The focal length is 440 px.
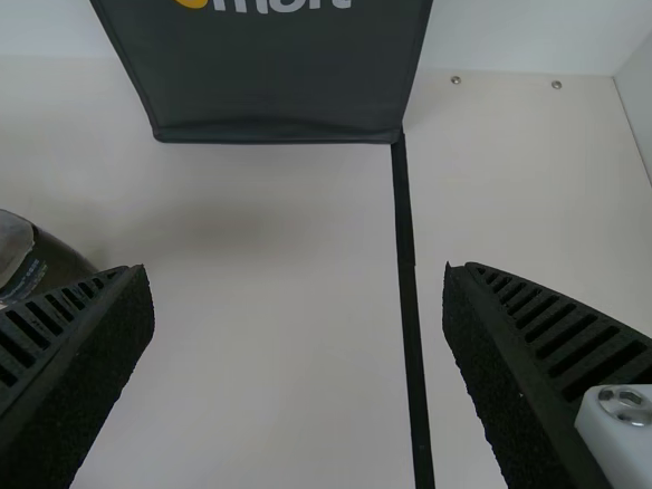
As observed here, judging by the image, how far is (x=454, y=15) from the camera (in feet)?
1.729

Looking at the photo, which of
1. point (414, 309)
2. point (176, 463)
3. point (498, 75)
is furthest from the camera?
point (498, 75)

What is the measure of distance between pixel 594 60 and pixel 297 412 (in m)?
0.591

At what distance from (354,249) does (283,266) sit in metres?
0.079

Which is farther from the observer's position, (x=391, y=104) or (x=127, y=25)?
(x=391, y=104)

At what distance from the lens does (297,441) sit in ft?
1.286

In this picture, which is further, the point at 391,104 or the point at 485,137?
the point at 485,137

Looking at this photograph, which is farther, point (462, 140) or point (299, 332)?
point (462, 140)

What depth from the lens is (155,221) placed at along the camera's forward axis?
0.481 metres

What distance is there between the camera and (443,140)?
1.794ft

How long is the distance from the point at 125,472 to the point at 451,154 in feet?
1.567

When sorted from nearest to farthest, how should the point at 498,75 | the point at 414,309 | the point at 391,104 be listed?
1. the point at 414,309
2. the point at 391,104
3. the point at 498,75

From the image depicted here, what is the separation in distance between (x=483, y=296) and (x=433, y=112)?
0.514 m

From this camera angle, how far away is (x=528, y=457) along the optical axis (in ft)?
0.230

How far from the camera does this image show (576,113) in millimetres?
576

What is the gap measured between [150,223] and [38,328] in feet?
1.377

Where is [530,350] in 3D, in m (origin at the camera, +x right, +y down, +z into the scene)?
(0.038, 0.020, 0.081)

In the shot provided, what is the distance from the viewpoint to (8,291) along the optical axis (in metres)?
0.335

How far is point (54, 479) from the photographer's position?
2.84 inches

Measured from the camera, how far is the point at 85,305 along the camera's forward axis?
0.313ft

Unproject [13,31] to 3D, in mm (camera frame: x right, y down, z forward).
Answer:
(-391, -267, 550)

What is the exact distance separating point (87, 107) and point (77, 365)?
565 millimetres

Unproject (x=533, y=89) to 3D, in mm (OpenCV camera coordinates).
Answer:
(281, -210, 590)
